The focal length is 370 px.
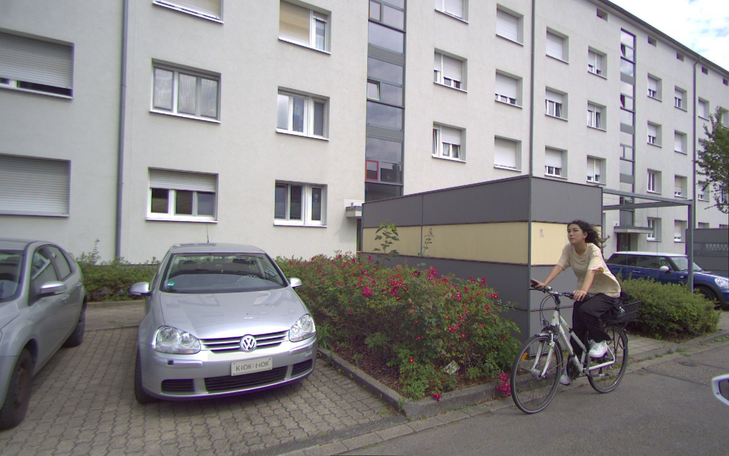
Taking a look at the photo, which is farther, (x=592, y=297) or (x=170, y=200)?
(x=170, y=200)

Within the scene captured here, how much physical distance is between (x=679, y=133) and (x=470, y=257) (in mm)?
28451

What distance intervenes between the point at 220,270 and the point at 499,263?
4.45 m

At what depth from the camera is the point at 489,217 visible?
17.3 feet

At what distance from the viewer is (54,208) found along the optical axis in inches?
360

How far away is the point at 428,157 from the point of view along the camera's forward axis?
14.4 metres

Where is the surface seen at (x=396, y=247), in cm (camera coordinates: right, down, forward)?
(58, 31, 729)

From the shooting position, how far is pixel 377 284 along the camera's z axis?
4.98 metres

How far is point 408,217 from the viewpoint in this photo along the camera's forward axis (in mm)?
6937

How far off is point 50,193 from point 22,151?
1032 millimetres

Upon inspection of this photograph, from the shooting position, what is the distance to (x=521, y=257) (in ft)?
15.8

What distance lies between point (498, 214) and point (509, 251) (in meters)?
0.51

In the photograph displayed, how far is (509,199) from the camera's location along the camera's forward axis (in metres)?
4.96

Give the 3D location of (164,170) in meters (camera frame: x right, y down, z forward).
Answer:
(-5.58, -1.58, 10.32)

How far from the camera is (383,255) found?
6435 millimetres

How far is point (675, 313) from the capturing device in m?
6.07

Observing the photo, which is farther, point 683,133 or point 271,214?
point 683,133

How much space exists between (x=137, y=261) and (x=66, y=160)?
3153 mm

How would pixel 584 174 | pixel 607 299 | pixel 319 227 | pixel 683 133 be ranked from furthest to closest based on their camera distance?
pixel 683 133 → pixel 584 174 → pixel 319 227 → pixel 607 299

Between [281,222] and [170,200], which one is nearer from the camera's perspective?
[170,200]

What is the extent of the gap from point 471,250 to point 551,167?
1559 centimetres

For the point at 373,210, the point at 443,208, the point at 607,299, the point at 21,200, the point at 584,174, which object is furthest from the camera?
the point at 584,174

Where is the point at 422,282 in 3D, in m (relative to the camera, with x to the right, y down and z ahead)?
(0.64, 0.58, 4.37)
